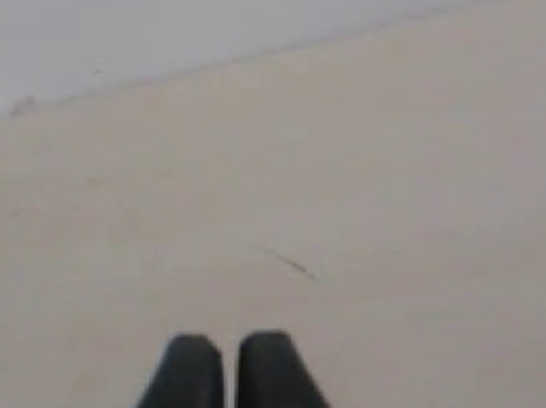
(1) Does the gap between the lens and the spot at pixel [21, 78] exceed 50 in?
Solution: no
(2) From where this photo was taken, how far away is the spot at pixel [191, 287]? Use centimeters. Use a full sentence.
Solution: From the viewpoint of this photo, the spot at pixel [191, 287] is 51.0 cm away.
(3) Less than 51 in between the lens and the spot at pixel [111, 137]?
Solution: yes
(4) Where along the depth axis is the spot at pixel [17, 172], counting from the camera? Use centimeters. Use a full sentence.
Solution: The spot at pixel [17, 172] sits 63.6 cm from the camera.
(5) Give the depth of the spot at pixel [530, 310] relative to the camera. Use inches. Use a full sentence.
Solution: The spot at pixel [530, 310] appears at a camera distance of 17.4 in.
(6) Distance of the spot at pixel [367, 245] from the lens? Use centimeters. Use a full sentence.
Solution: The distance between the lens and the spot at pixel [367, 245] is 50.0 cm.
